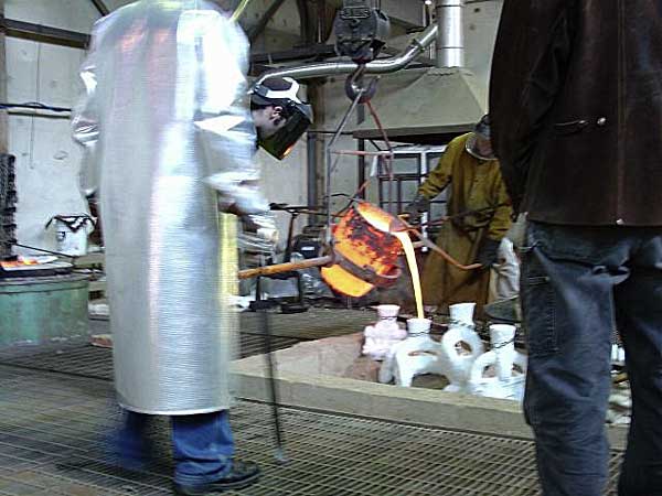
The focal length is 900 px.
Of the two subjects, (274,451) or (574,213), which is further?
(274,451)

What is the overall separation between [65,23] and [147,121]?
7.69 metres

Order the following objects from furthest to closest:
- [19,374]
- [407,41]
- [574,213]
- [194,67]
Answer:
[407,41] > [19,374] > [194,67] > [574,213]

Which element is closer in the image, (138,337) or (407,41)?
(138,337)

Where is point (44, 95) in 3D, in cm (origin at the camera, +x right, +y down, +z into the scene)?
(-304, -162, 955)

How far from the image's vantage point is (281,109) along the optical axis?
299 cm

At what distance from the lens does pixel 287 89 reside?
3.03 meters

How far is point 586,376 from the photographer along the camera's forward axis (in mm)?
1764

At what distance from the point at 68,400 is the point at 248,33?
7844 mm

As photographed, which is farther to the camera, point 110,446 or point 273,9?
point 273,9

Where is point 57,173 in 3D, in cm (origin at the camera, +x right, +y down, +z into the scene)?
(-295, -80, 969)

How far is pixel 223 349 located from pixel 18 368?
2576 millimetres

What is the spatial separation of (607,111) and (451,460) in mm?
1595

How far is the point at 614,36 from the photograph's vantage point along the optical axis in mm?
1758

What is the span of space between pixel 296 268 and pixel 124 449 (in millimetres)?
1444

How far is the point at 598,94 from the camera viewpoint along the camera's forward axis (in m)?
1.77

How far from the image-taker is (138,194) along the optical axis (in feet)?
8.62

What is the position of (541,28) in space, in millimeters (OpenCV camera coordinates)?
(415, -435, 1773)

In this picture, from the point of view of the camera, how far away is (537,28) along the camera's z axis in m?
1.78

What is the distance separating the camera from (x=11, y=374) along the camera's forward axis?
4.71 metres

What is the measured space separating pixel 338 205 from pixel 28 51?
4512 mm

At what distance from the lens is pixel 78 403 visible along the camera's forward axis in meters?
3.99

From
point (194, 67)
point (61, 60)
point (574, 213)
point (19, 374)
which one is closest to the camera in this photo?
point (574, 213)
